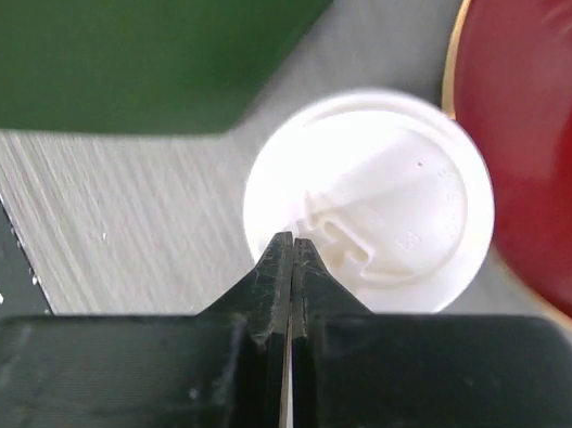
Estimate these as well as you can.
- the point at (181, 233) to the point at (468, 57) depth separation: 4.6 cm
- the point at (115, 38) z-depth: 10.8 cm
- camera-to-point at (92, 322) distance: 3.5 cm
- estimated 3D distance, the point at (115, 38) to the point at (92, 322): 9.5 cm
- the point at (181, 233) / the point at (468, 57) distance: 20.4 cm
